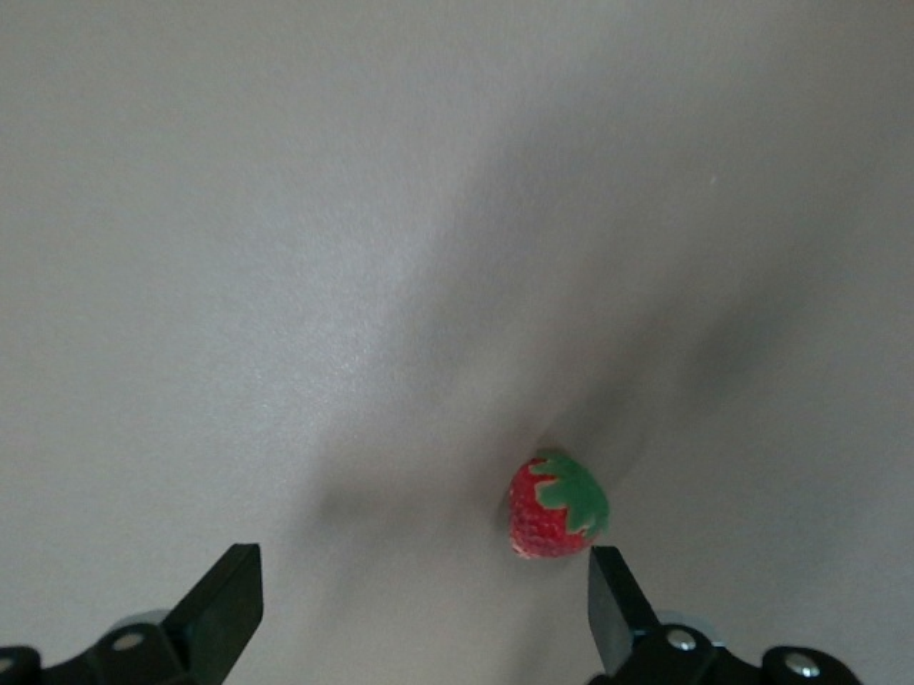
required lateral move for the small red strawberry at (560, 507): Right
